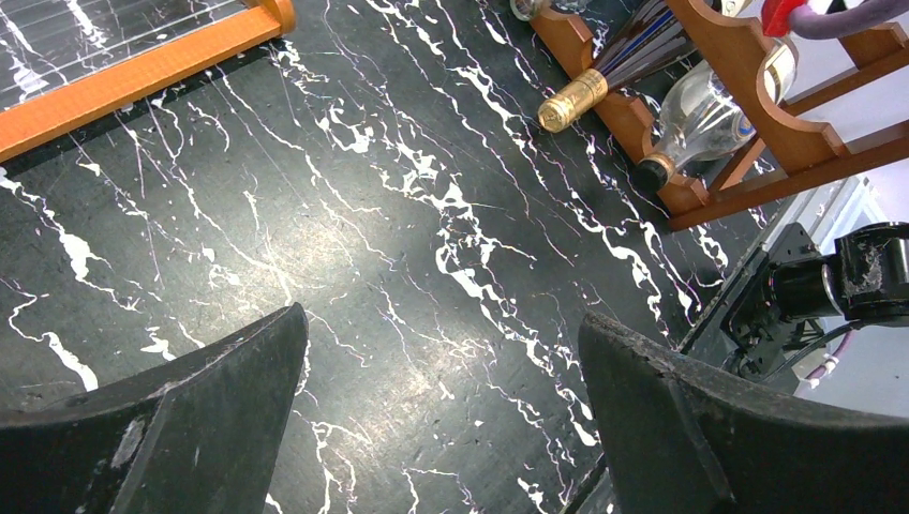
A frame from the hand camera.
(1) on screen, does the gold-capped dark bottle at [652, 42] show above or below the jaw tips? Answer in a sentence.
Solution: In the image, the gold-capped dark bottle at [652, 42] is above the jaw tips.
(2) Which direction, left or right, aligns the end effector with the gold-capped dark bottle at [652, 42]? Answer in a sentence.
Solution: For alignment with the gold-capped dark bottle at [652, 42], the direction of travel is right.
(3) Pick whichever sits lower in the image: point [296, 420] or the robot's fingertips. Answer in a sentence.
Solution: Point [296, 420] is lower in the image.
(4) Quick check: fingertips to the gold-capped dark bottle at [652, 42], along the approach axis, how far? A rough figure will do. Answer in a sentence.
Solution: Ignoring sideways offset, the gold-capped dark bottle at [652, 42] is ahead of the fingertips along the approach axis by 33 cm.
